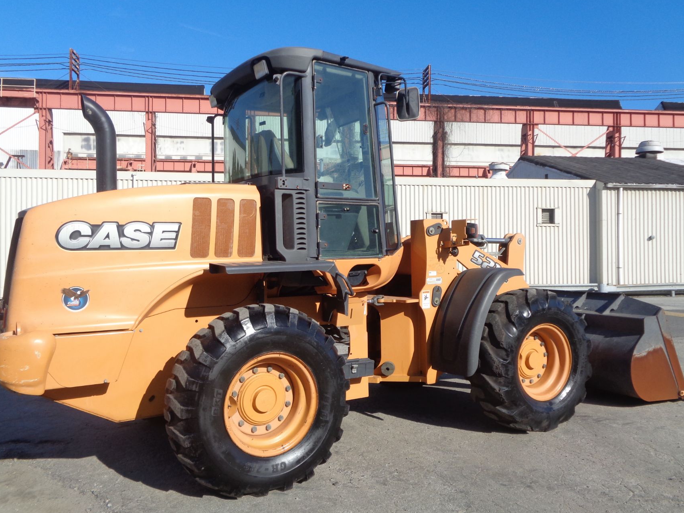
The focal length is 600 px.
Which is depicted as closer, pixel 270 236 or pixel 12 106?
pixel 270 236

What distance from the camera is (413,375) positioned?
16.0 feet

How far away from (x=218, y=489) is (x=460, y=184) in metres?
13.8

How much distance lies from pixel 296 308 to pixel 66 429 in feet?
7.42

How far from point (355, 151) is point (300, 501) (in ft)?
8.12

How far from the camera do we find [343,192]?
437cm

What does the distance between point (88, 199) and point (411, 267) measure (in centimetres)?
260

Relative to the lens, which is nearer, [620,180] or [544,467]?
[544,467]

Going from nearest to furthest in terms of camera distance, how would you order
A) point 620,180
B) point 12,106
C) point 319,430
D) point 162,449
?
point 319,430, point 162,449, point 620,180, point 12,106

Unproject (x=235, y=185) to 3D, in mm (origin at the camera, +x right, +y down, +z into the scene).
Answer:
(-719, -481, 4054)

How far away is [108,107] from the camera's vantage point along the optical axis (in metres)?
25.3

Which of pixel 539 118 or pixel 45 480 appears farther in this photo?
pixel 539 118

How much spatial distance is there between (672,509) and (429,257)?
2359mm

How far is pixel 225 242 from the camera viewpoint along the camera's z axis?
3892mm

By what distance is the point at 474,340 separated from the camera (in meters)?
4.58

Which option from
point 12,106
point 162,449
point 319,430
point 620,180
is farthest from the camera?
point 12,106

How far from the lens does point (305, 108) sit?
164 inches

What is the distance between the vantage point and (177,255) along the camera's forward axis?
147 inches

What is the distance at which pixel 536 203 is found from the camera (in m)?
16.7

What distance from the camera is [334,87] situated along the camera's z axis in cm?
445

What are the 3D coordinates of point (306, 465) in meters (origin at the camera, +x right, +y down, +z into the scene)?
(-0.22, 1.30, 3.73)

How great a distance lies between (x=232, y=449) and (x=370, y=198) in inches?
81.3

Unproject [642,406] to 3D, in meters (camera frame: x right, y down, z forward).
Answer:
(2.78, 1.39, 5.57)
